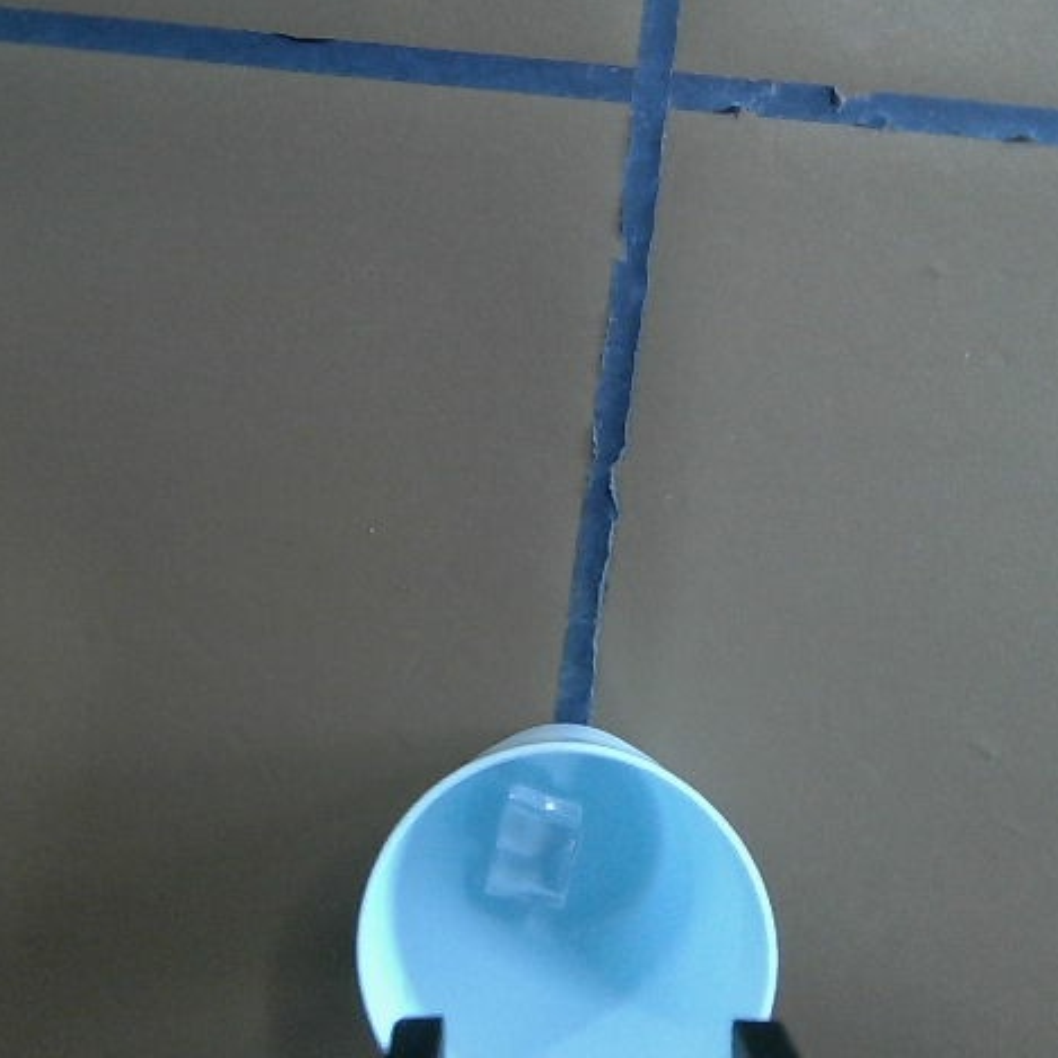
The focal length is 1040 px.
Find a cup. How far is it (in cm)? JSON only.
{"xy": [565, 905], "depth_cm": 26.4}
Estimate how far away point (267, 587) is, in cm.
27.9
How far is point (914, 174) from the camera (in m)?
0.273
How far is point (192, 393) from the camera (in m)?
0.281
